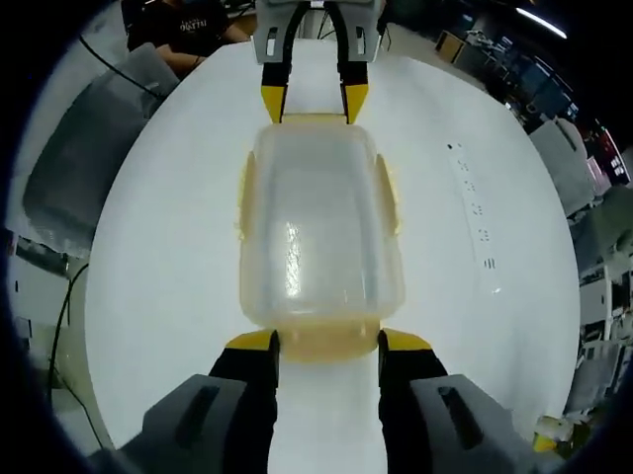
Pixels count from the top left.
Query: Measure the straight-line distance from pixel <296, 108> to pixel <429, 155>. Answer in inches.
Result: My estimate is 8.7 in.
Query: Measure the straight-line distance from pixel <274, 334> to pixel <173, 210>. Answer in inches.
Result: My estimate is 8.0 in.
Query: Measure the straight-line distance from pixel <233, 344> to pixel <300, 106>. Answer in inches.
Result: My estimate is 12.9 in.
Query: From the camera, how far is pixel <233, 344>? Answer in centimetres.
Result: That's 8.6 cm.
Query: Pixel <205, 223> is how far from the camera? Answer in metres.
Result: The camera is 0.204 m from pixel <205, 223>.
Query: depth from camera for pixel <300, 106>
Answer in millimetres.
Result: Estimated at 282 mm.
